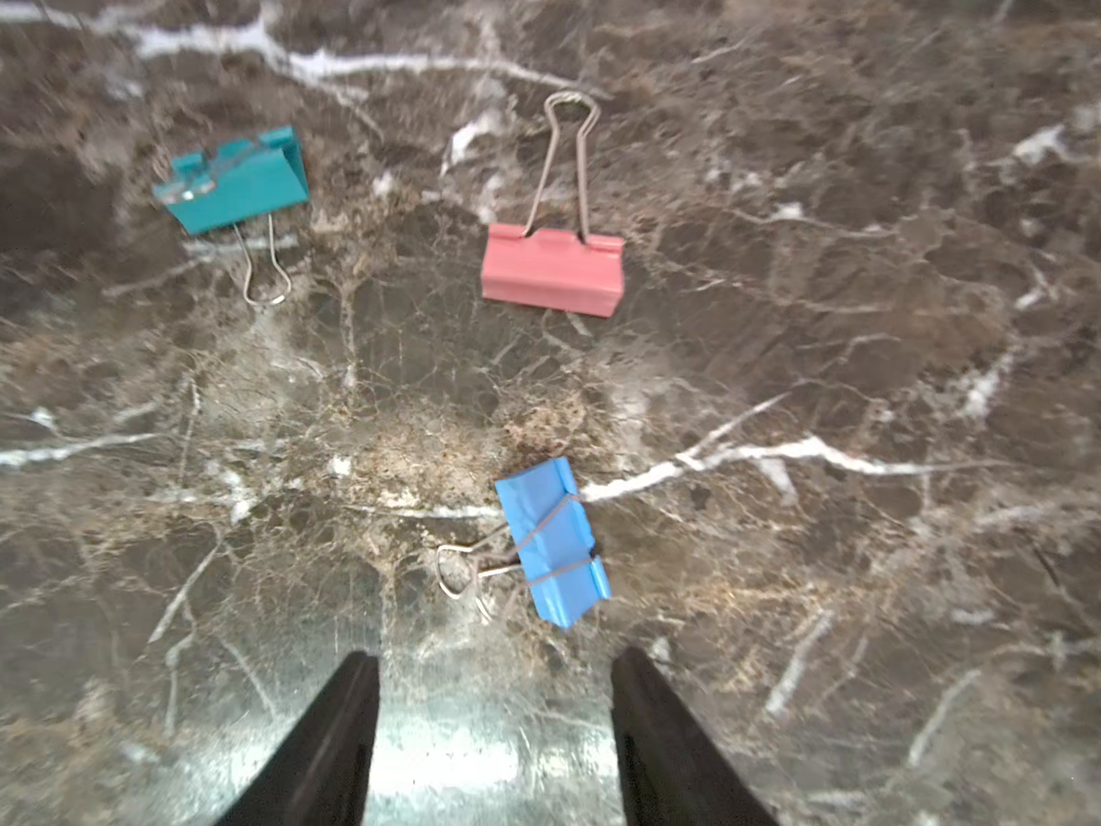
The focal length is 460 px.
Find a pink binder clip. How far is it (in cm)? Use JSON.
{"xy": [550, 268], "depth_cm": 16.8}
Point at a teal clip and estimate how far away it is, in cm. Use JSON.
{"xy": [247, 182], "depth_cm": 17.3}
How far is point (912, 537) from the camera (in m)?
0.174
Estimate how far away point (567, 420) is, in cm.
18.0
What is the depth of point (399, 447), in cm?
18.3
